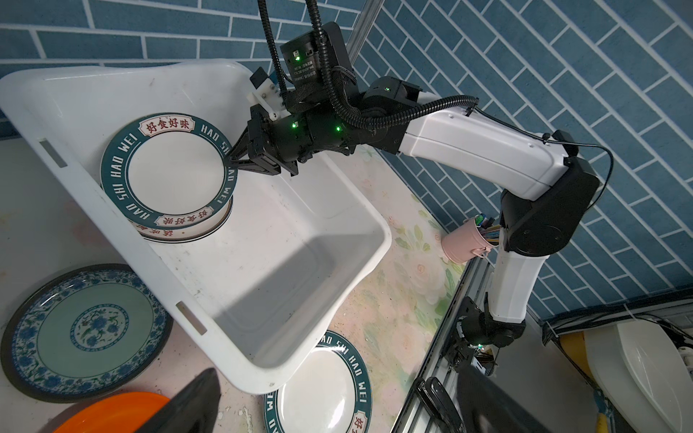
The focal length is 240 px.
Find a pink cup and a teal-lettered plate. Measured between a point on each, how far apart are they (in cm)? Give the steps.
Pink cup: at (465, 245), depth ≈ 67.6 cm
Teal-lettered plate: at (323, 400), depth ≈ 38.5 cm
Gap across the image ≈ 43.8 cm
Depth gap = 67.6 − 38.5 = 29.1 cm
Total distance = √(gap across the image² + depth gap²) = √(43.8² + 29.1²) = 52.6 cm
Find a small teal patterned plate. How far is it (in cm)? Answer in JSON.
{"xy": [87, 331], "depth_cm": 30.0}
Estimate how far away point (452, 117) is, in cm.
26.7
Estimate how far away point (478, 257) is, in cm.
78.6
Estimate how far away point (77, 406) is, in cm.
27.0
